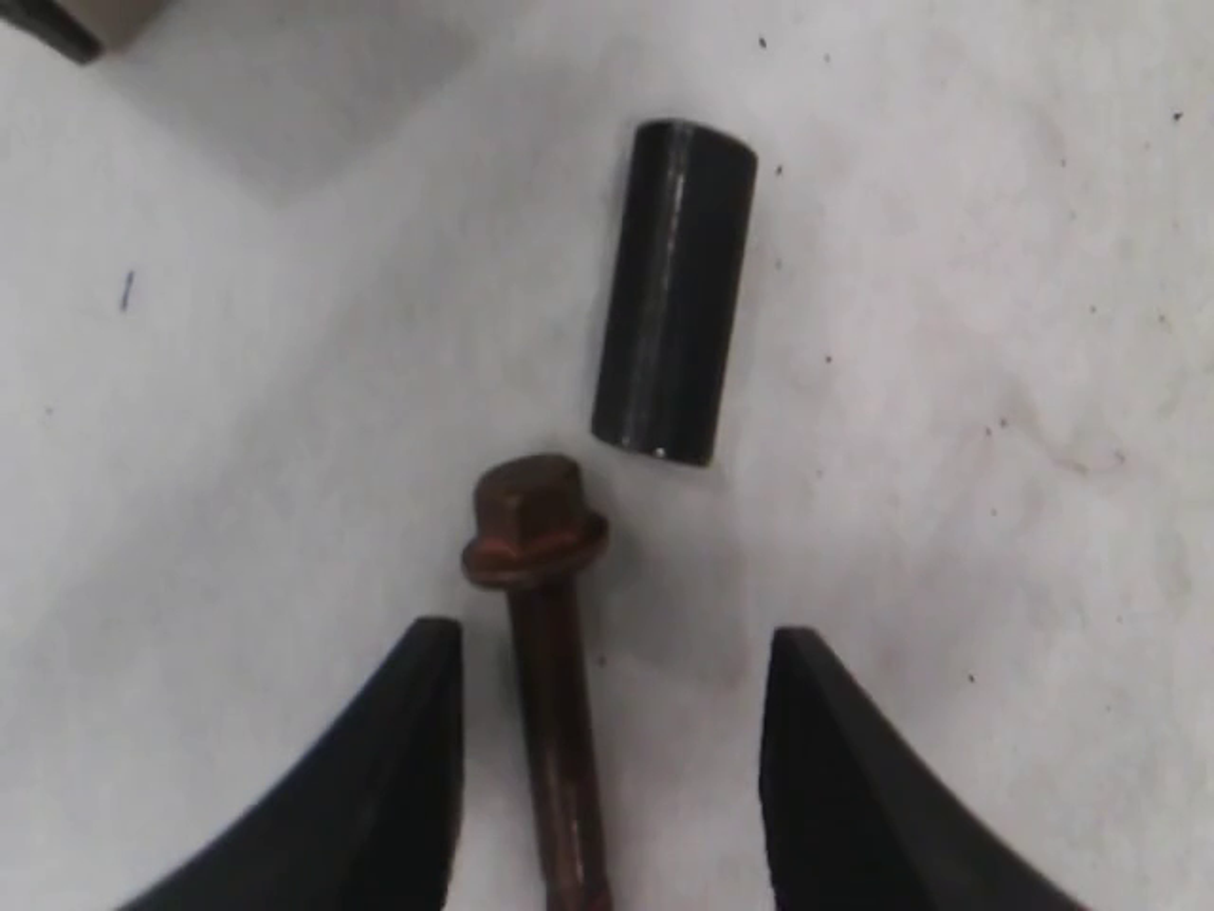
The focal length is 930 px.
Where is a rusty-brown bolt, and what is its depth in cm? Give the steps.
Location: (541, 536)
Edges: (535, 456), (537, 837)
Apparent span = √((537 - 535)² + (837 - 456)²) = 381 px
True span ≈ 5.1 cm
Distance from the camera = focal length · true span / apparent span = 930 · 5.1 / 381 = 12.4 cm
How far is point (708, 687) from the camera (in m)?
0.134
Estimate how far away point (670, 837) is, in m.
0.136
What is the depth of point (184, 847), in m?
0.075
